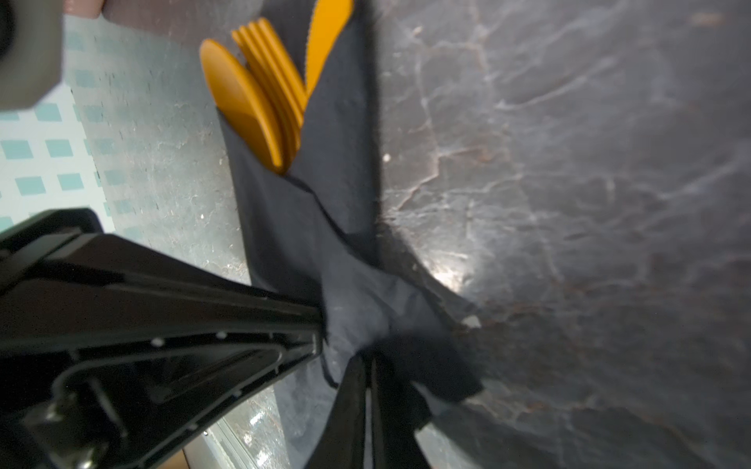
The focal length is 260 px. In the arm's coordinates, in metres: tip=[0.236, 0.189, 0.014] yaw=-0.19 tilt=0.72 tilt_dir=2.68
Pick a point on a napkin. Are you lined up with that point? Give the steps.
Napkin: pixel (366, 300)
Going straight down, the gripper lands at: (375, 364)
Error right in the picture ≈ 0.002 m
Error up in the picture ≈ 0.029 m
Picture right, in the arm's axes = (cos(yaw), sin(yaw)) = (cos(-0.19), sin(-0.19)) = (0.982, -0.189)
Picture up, in the arm's axes = (-sin(yaw), cos(yaw)) = (0.189, 0.982)
Move = error right × picture right + error up × picture up = 0.002 × (0.982, -0.189) + 0.029 × (0.189, 0.982) = (0.007, 0.028) m
Target = tip + move = (0.236, 0.189) + (0.007, 0.028) = (0.243, 0.217) m
Distance to move = √(0.007² + 0.028²) = 0.029 m
Lined up (within 0.02 m)? 0.029 ≥ 0.02, so no
